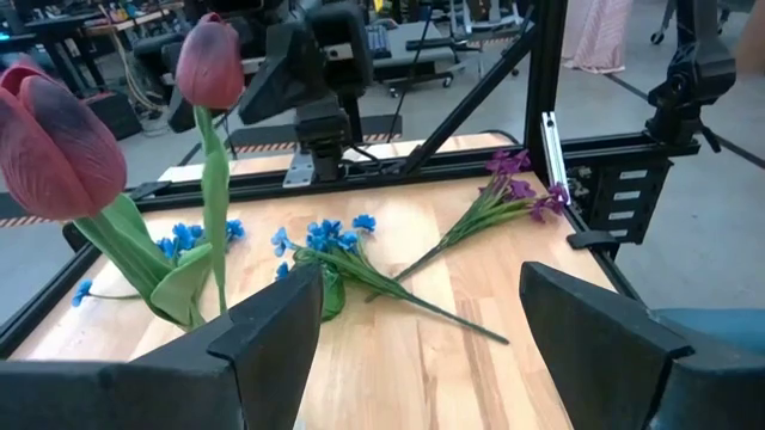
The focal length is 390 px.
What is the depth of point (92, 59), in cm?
360.3
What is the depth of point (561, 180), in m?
0.60
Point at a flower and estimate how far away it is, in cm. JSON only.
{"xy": [84, 288], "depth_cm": 50.1}
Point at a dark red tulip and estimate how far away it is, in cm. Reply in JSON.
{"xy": [208, 72], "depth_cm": 19.9}
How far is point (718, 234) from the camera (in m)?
1.68
